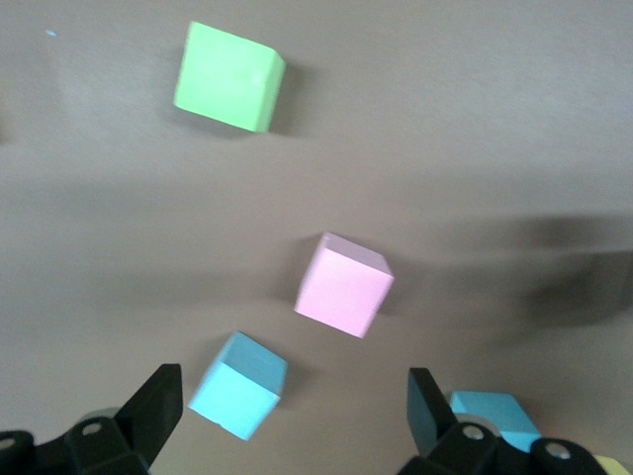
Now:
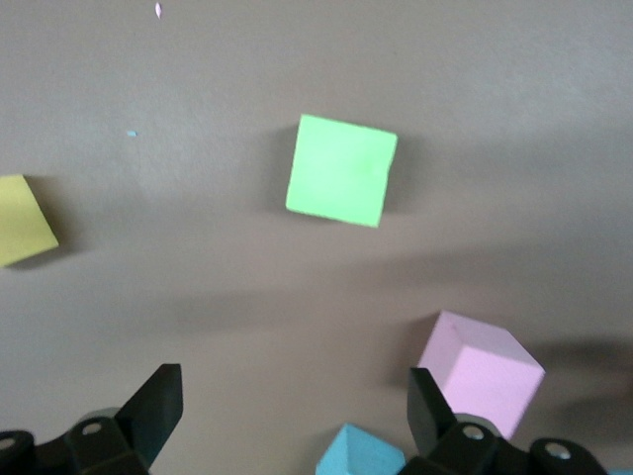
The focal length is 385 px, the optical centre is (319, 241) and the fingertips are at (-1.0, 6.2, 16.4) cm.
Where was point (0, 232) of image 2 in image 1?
out of view
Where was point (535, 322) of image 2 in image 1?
[406, 248]
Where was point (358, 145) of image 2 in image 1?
[240, 55]
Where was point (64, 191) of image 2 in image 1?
out of view
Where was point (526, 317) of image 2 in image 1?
[398, 243]
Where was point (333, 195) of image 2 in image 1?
[217, 98]
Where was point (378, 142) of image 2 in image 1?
[258, 54]
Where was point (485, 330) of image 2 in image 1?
[357, 248]
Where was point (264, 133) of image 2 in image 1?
[176, 48]
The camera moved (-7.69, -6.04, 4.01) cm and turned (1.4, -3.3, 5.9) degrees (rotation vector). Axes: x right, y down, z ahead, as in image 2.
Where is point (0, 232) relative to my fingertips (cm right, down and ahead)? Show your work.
In image 1: out of view, so can't triangulate
Depth by eye ≈ 27.7 cm
Right of the camera ≈ -23.3 cm
Down from the camera ≈ -0.7 cm
From the fingertips = (right, down, depth) - fingertips = (-23.3, -0.7, 27.7) - (-1.0, 6.2, 16.4) = (-22.3, -6.9, 11.3) cm
Between the fingers? no
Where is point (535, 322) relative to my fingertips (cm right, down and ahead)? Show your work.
In image 1: (406, 248)
Lens distortion: small
With the camera's turn undone = (406, 248) rotated by (-1.4, 3.3, -5.9) degrees = (430, 247)
Shift in x = 430 - 535 = -105 px
Pixels from centre = 430 - 319 = 111 px
Depth = (focal length × move right - pixels from centre × move ahead) / shift = (385 × (-7.69) - 111 × 4.01) / (-105) = (-2960.65 - 445.11) / (-105) = -3405.76 / (-105) = 32.4 cm
Right of the camera ≈ 18.4 cm
Down from the camera ≈ 6.8 cm
From the fingertips = (right, down, depth) - fingertips = (18.4, 6.8, 32.4) - (-1.0, 6.2, 16.4) = (19.4, 0.6, 16.0) cm
Between the fingers? no
